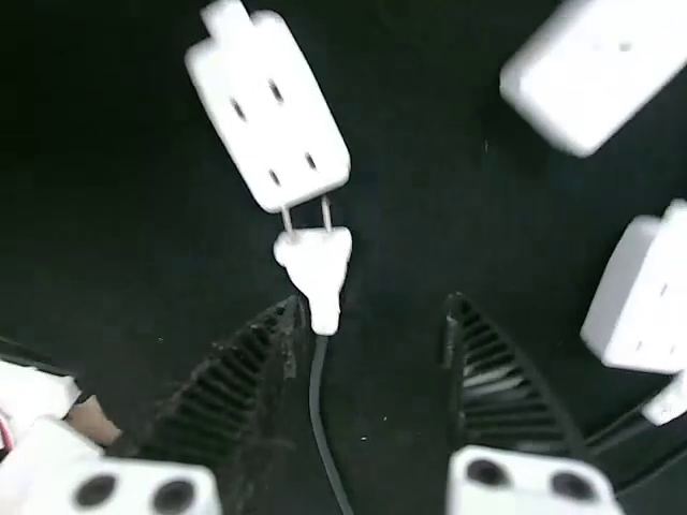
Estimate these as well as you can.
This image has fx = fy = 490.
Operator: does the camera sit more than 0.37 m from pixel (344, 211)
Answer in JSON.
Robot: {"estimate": false}
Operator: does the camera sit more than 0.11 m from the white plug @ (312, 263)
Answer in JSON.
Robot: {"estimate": true}
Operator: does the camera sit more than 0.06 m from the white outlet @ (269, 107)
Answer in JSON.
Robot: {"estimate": true}
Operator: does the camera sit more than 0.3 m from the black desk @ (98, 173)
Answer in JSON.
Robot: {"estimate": false}
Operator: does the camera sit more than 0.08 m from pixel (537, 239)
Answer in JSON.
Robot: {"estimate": true}
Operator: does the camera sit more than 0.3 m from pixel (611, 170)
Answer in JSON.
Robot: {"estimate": false}
